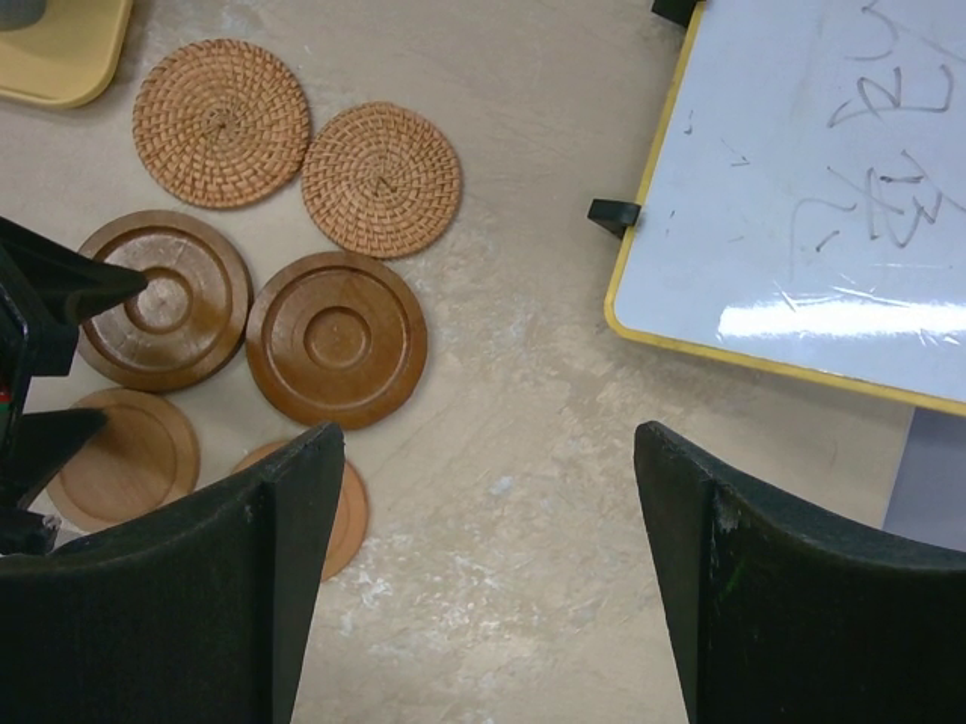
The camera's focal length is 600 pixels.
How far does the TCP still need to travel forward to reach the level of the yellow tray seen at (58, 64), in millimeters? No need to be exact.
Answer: 294mm
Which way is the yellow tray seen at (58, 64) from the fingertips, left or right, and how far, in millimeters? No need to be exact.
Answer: Left by 268mm
